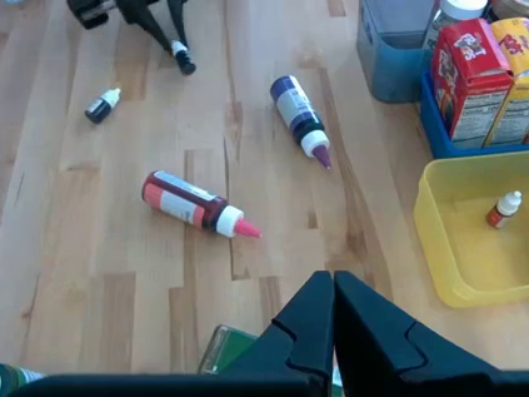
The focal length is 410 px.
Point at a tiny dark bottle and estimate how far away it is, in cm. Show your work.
Location: (101, 107)
Opposite edges: (90, 119), (119, 89)
Size in pixels = √((119 − 90)² + (119 − 89)²) = 42 px
Actual size ≈ 4.8 cm
Depth = focal length × actual size / size in pixels = 410 × 4.8 / 42 = 46.9 cm
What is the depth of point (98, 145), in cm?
43.7
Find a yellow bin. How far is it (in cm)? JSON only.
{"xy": [488, 267], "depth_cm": 38.7}
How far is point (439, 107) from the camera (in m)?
0.40
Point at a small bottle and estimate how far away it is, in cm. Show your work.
Location: (201, 208)
Opposite edges: (144, 183), (260, 235)
Size in pixels = √((260 − 144)² + (235 − 183)²) = 127 px
Actual size ≈ 11.9 cm
Depth = focal length × actual size / size in pixels = 410 × 11.9 / 127 = 38.4 cm
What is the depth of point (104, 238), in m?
0.39
